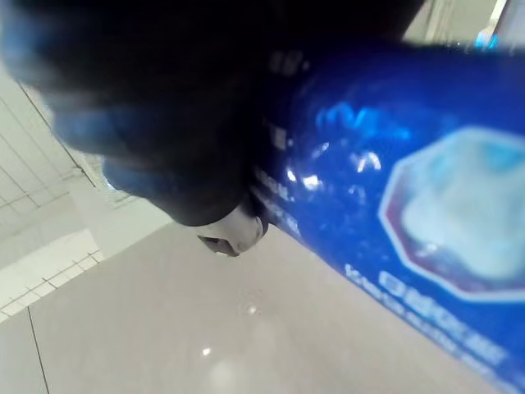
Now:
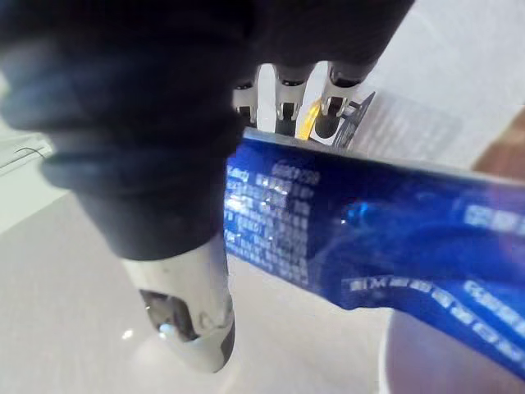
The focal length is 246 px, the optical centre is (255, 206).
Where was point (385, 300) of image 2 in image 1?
on the gripper
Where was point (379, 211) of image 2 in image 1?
moved
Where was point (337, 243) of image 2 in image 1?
moved
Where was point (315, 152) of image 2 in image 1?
moved
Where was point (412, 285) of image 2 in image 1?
moved
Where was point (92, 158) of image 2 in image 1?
moved
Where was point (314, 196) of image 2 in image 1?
moved
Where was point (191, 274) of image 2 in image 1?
moved
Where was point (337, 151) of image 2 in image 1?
moved
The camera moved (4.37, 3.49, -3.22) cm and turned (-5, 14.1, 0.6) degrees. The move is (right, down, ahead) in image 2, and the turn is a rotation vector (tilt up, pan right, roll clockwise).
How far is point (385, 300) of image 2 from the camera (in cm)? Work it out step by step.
Same point in image 1: it moves with the camera, so can't triangulate
Depth by eye ~ 8.3 cm
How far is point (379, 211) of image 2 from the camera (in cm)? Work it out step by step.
Same point in image 1: it moved, so can't triangulate
Depth by eye ~ 7.8 cm
